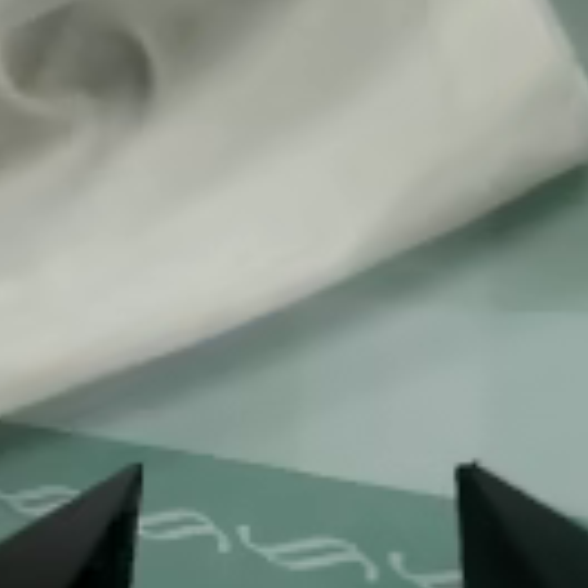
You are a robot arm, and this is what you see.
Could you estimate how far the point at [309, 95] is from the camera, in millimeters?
201 mm
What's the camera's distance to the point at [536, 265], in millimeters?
190 mm
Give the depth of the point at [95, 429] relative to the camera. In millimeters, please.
238 mm
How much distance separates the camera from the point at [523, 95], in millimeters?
185 mm
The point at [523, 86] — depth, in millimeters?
185 mm
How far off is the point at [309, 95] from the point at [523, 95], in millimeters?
42 mm
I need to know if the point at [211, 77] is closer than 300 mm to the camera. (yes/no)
yes
